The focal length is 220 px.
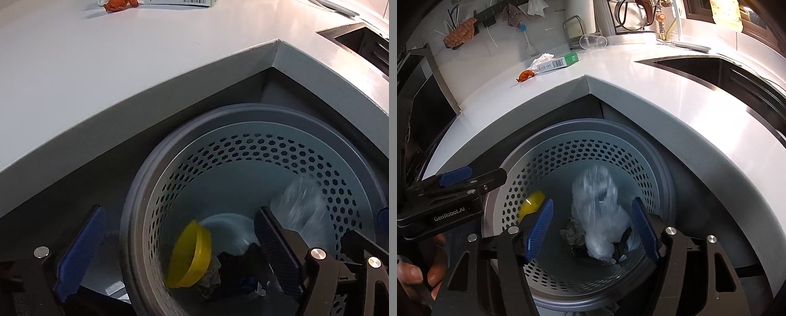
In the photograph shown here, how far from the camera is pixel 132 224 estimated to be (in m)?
0.152

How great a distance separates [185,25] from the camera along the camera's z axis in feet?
0.671

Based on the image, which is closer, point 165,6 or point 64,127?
point 64,127

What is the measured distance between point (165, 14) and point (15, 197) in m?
0.250

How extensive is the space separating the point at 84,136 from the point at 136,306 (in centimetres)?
12.0

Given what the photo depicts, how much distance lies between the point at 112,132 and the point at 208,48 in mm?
108

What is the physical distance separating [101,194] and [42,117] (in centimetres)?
9.5

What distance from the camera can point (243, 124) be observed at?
234mm

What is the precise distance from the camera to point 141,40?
0.179 m

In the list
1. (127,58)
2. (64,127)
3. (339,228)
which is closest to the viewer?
(64,127)

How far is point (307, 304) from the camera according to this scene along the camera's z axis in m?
0.048

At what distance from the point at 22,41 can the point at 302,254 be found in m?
0.373

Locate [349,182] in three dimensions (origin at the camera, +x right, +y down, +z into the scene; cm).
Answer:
(18.5, 3.1, 21.3)

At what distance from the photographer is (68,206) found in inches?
6.54

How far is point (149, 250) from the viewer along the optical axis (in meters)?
0.173

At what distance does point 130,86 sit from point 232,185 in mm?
232

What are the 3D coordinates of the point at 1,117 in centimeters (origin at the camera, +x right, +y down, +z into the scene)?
(-14.7, -2.9, 11.7)

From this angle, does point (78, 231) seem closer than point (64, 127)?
Yes

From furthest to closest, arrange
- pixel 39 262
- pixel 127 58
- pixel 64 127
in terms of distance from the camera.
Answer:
pixel 127 58 > pixel 64 127 > pixel 39 262

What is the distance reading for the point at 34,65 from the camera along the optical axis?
0.160 m

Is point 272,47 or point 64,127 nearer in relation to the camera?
point 64,127

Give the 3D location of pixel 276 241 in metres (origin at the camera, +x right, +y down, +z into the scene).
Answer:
(0.036, 0.036, 0.085)

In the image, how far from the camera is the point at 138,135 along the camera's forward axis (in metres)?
0.177
